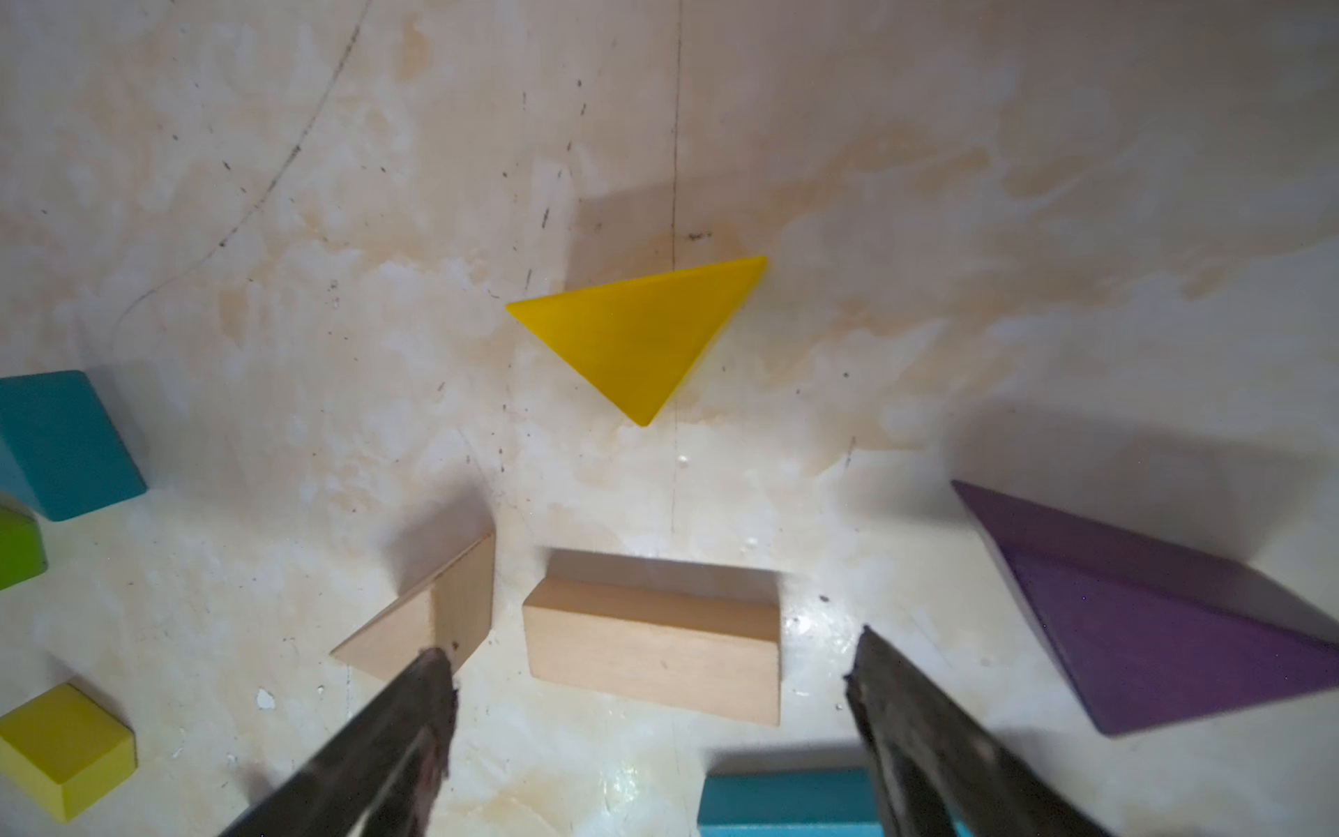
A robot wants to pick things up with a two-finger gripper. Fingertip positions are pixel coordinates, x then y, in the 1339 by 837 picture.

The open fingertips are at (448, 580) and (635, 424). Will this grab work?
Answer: No

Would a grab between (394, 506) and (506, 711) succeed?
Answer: Yes

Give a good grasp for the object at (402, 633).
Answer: [[410, 545], [495, 676]]

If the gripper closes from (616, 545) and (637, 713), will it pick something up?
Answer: Yes

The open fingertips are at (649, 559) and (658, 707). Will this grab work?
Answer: Yes

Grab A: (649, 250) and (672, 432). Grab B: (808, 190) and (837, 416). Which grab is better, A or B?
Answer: A

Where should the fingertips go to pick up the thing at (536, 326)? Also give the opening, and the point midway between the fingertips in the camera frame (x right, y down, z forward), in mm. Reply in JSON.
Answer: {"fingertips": [[646, 231], [678, 448]], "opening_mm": 52, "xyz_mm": [2, -14, 119]}

